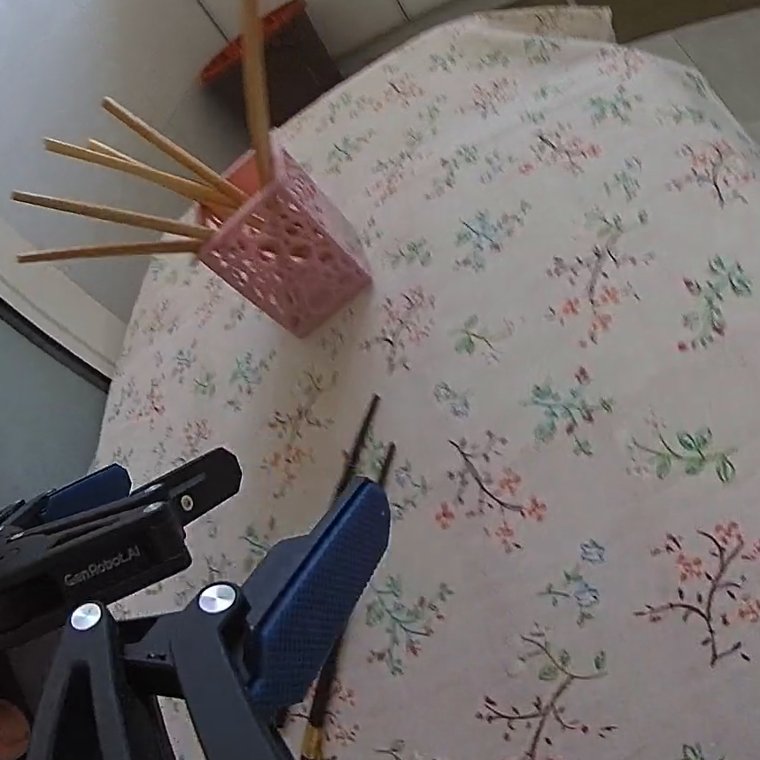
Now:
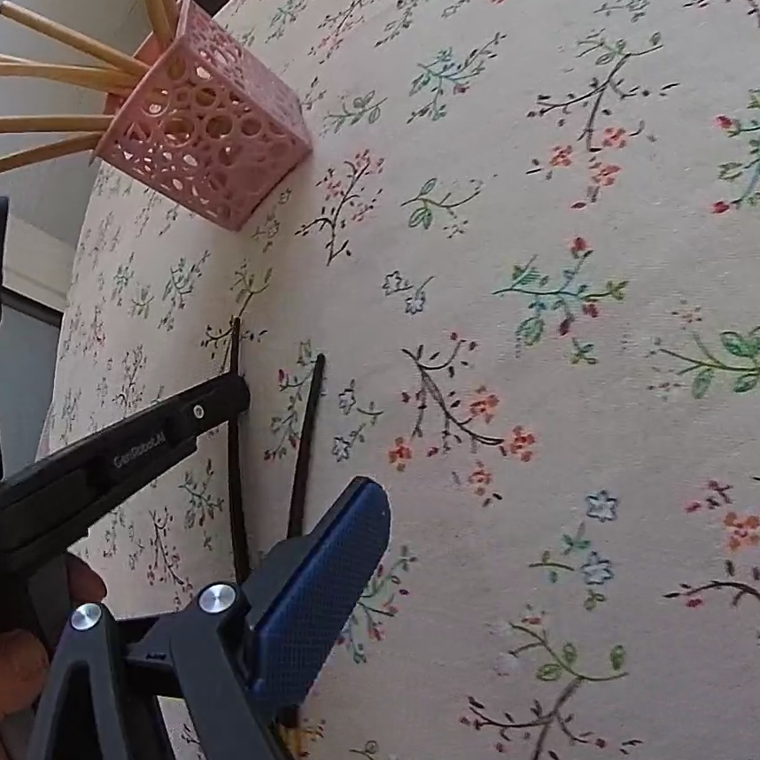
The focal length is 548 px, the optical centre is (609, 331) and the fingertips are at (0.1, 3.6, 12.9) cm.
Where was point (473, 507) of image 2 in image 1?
[499, 554]
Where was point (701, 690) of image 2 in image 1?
[660, 685]
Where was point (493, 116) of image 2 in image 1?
[521, 272]
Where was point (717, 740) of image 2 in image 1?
[673, 726]
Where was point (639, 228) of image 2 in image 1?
[624, 361]
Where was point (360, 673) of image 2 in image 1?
[395, 683]
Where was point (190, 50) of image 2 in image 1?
[285, 189]
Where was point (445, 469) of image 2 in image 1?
[479, 526]
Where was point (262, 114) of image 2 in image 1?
[337, 248]
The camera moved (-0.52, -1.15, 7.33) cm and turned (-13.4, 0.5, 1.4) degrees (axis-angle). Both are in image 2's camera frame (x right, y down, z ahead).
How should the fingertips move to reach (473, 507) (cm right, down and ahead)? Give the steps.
Same point in image 1: (499, 554)
Lens distortion: too large to triangulate
Depth ≈ 16.2 cm
Right of the camera ≈ -4.3 cm
Down from the camera ≈ 5.6 cm
Offset = (right, down, depth) - fingertips = (-4.3, 5.6, 16.2) - (0.1, 3.6, 12.9) = (-4.4, 2.0, 3.3) cm
Between the fingers? no
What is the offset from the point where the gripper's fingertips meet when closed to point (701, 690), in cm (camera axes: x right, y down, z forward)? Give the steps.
Same point in image 1: (660, 685)
Lens distortion: noticeable, but triangulation still works here
With the camera's turn undone = (660, 685) rotated by (13.4, -0.5, -1.4) degrees = (656, 523)
Parallax in y = 523 - 690 = -167 px
Pixels from centre = 523 - 331 = 192 px
Depth = (focal length * move down - pixels from centre * move ahead) / parallax = (548 * (-1.15) - 192 * 7.33) / (-167) = (-630.2 - 1407.36) / (-167) = -2037.56 / (-167) = 12.2 cm
Right of the camera ≈ 2.5 cm
Down from the camera ≈ 9.6 cm
Offset = (right, down, depth) - fingertips = (2.5, 9.6, 12.2) - (0.1, 3.6, 12.9) = (2.4, 6.0, -0.7) cm
Between the fingers? no
